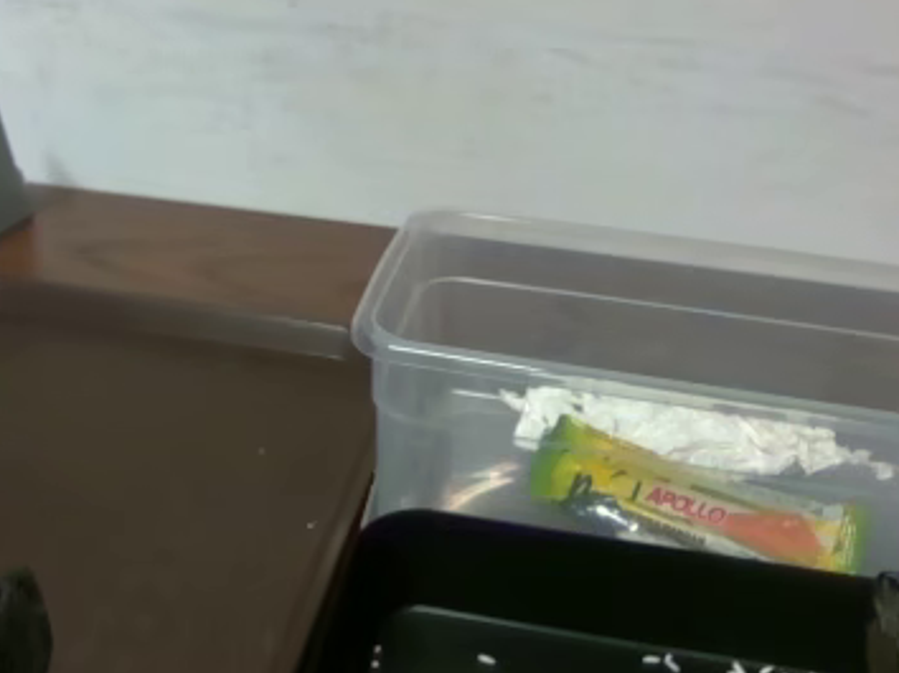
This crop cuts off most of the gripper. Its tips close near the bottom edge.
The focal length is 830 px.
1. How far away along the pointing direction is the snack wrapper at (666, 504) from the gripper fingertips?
7.4 inches
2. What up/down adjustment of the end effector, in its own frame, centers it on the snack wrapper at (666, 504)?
4.6 inches down
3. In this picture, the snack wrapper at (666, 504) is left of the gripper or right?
Right
